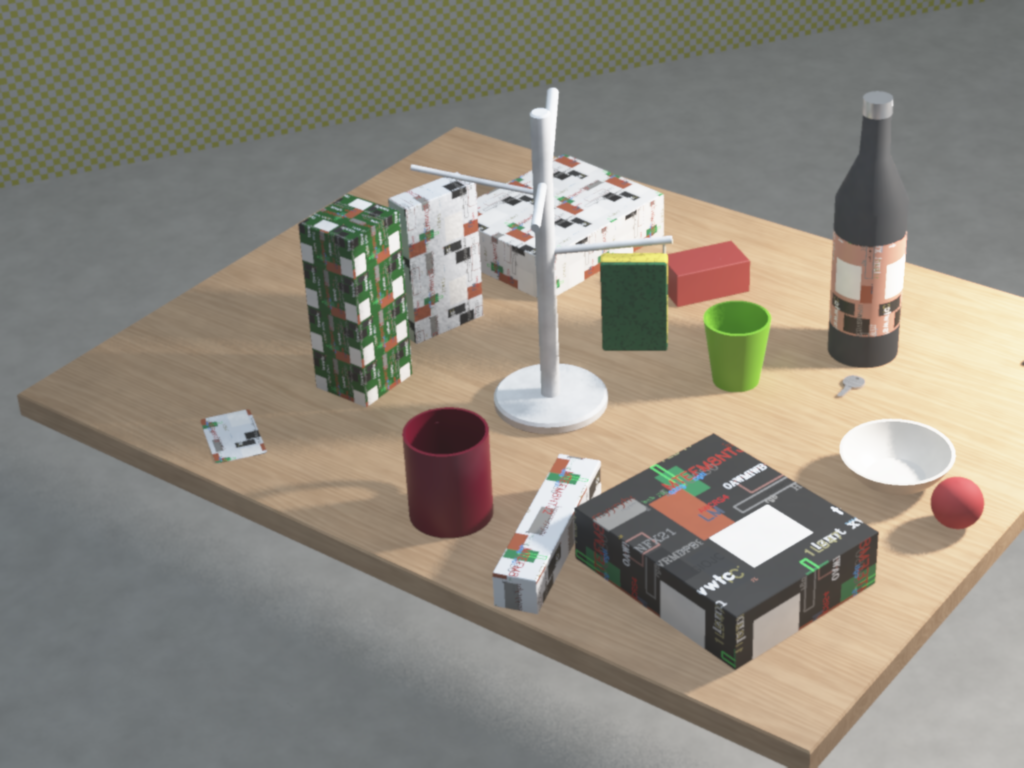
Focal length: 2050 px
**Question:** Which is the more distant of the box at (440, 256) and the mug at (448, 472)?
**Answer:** The box

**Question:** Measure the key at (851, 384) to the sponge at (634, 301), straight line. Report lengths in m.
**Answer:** 0.27 metres

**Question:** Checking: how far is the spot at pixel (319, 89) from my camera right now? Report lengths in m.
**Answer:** 4.58 metres

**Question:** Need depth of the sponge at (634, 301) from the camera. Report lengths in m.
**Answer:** 2.07 metres

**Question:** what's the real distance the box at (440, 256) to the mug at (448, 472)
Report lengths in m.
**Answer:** 0.38 metres

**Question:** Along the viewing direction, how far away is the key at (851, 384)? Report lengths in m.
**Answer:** 2.17 metres

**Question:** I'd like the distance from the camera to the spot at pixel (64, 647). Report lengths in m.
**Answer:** 3.15 metres

